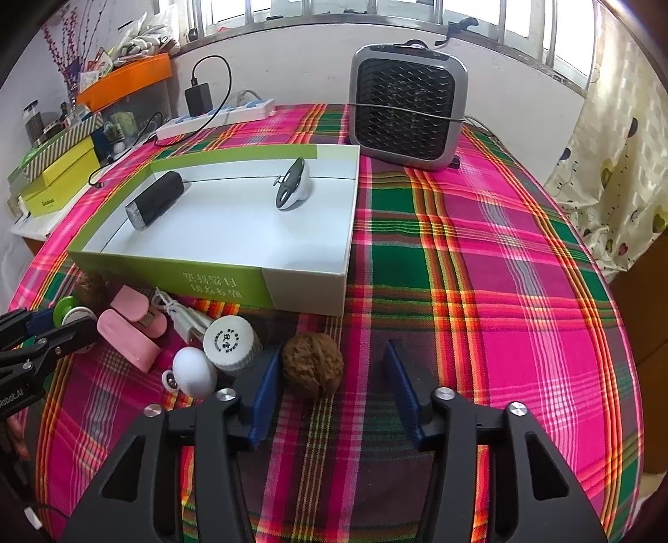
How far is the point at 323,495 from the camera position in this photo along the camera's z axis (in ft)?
0.267

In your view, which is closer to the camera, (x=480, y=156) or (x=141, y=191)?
(x=141, y=191)

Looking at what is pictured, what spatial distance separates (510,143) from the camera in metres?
0.435

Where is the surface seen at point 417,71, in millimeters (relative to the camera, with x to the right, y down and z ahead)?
(76, -186, 163)

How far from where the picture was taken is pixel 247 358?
0.353ft

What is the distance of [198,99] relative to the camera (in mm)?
353

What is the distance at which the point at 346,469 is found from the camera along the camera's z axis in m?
0.089

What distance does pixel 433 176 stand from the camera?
237mm

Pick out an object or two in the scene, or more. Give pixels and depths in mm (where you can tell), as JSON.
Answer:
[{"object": "white cap", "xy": [232, 341], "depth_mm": 110}, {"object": "grey fan heater", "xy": [407, 111], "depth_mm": 196}, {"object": "orange tray", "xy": [125, 79]}]

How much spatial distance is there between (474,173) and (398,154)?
10.4 centimetres

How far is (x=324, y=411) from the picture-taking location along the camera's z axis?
0.107 metres

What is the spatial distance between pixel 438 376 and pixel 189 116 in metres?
0.597

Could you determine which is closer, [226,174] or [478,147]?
[226,174]

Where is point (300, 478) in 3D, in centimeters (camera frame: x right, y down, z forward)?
(-1.4, 8.6, 8.7)

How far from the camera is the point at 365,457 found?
0.093 metres

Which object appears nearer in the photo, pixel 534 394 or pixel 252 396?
pixel 252 396

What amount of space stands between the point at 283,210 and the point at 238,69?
53.0 cm

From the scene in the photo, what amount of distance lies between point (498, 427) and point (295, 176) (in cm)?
18.8
